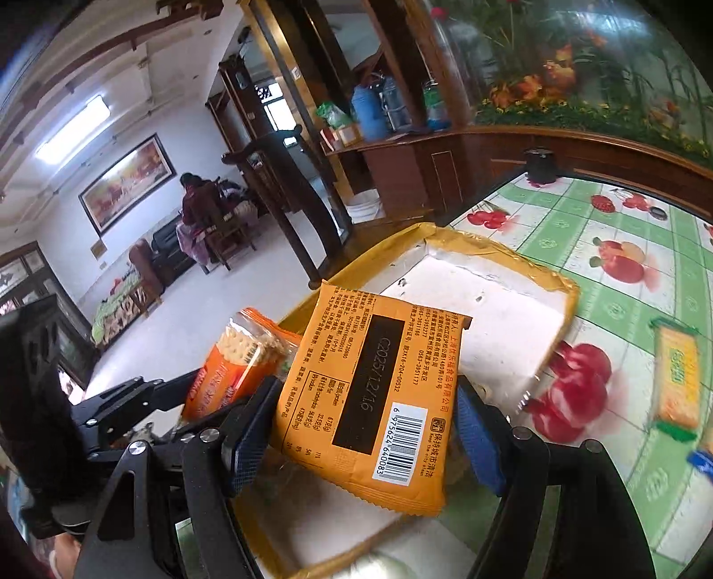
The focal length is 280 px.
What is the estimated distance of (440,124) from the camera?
1130 millimetres

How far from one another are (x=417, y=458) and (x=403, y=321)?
5.7 cm

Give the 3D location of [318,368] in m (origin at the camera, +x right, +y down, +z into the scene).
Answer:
(-0.018, 0.025, 0.107)

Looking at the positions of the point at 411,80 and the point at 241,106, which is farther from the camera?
the point at 241,106

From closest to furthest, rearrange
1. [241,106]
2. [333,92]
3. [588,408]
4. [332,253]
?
[588,408]
[332,253]
[333,92]
[241,106]

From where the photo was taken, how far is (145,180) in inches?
124.66

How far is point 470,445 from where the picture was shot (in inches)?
3.26

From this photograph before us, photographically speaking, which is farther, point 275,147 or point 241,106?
point 241,106

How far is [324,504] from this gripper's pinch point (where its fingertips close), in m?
0.103

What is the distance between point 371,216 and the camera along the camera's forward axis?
1.757 metres

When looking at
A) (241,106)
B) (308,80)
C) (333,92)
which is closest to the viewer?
(308,80)

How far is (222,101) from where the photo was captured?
301.4 cm

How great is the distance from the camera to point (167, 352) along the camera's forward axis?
206.3cm

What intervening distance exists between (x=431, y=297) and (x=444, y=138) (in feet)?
3.988

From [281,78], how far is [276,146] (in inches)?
59.12

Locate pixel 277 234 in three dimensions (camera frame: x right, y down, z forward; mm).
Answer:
(-1010, -842, 3045)

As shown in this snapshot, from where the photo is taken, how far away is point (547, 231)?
0.915 ft

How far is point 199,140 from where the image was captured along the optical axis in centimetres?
341.8

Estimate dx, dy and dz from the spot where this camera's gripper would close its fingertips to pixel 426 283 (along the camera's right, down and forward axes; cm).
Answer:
(6.3, -6.0, 14.7)

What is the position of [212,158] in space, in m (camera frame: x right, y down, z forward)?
(-2.586, -2.531, 3.681)

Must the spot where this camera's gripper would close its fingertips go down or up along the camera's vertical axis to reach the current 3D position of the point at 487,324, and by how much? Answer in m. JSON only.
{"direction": "up", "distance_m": 0.022}

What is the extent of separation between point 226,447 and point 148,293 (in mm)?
4495

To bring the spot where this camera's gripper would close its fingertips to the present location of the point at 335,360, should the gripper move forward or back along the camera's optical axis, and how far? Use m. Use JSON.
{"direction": "back", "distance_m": 0.020}

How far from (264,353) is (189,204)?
9.969ft

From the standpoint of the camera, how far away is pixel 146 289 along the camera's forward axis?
10.402ft

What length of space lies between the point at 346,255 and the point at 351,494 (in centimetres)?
90.0
